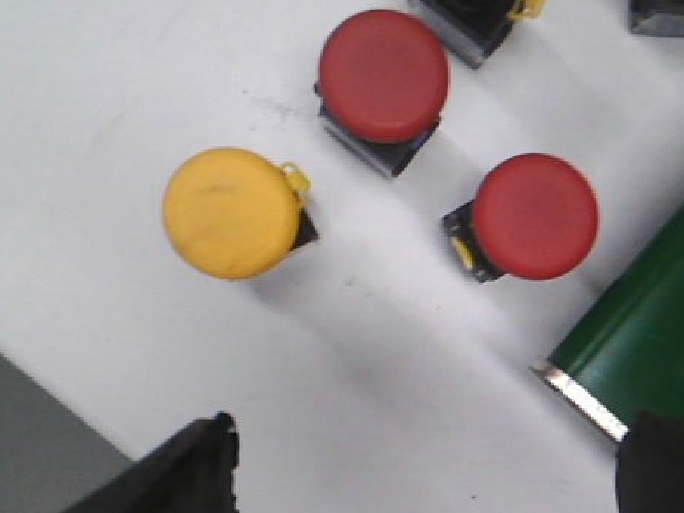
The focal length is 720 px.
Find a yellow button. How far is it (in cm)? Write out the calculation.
Position in the image: (230, 202)
Endpoints: (164, 213), (299, 213)
Size in the image = 299 - 164 = 135 px
True size ≈ 3.8 cm
Depth = focal length · true size / size in the image = 720 · 3.8 / 135 = 20.3 cm
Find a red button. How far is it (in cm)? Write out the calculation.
Position in the image: (384, 67)
Endpoints: (384, 11), (384, 142)
Size in the image = 142 - 11 = 131 px
True size ≈ 3.8 cm
Depth = focal length · true size / size in the image = 720 · 3.8 / 131 = 20.9 cm
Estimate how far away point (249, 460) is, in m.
0.283
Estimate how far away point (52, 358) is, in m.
0.275
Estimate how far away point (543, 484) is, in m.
0.295
